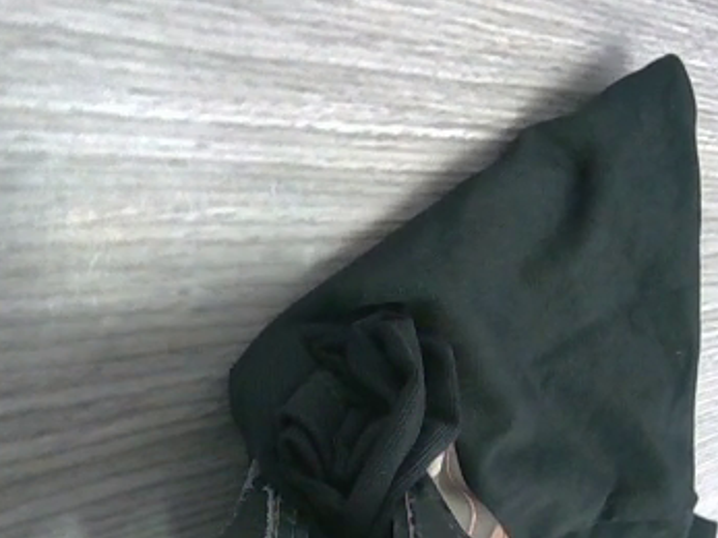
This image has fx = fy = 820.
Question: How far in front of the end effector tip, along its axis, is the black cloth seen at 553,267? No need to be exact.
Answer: Something like 0.07 m.

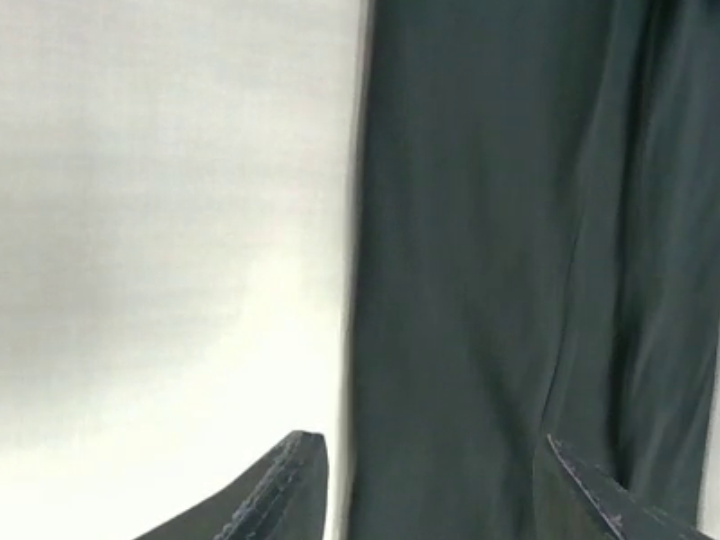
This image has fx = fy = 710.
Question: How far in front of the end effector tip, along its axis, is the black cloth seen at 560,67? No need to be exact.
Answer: Something like 0.20 m.

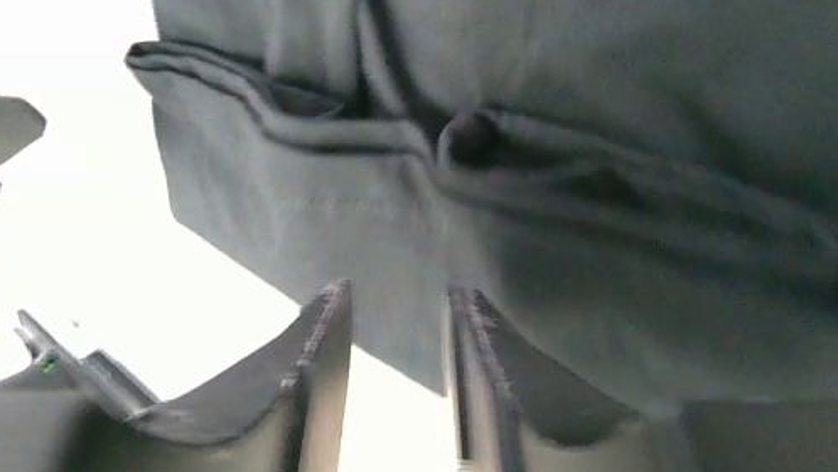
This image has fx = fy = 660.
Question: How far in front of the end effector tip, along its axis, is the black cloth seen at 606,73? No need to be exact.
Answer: Something like 0.03 m.

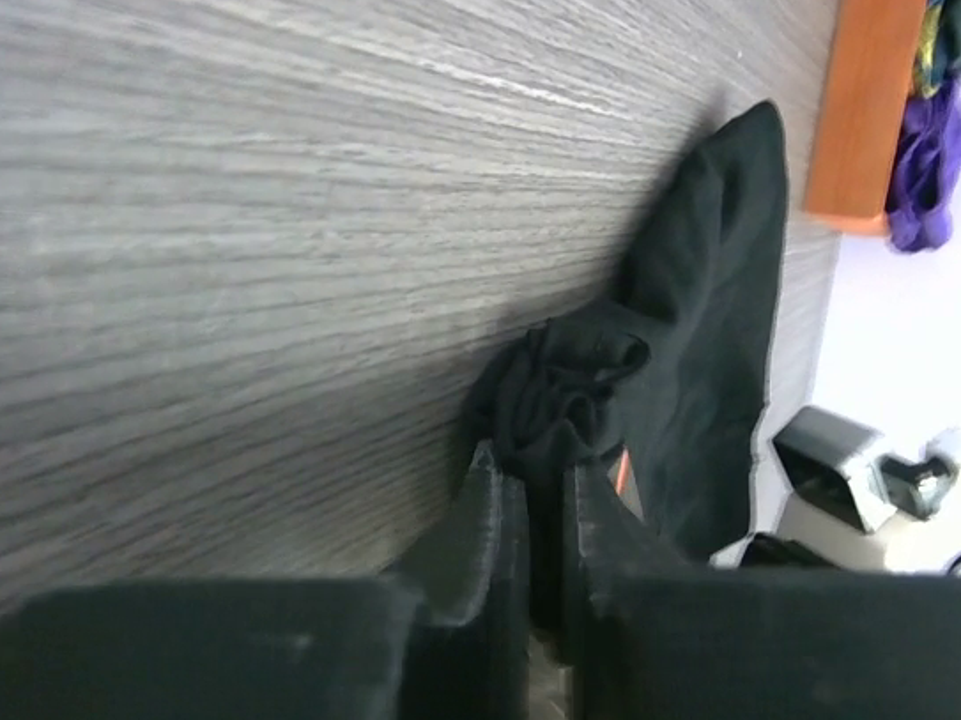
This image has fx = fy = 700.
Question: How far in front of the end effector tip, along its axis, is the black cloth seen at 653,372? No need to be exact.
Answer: Something like 0.05 m.

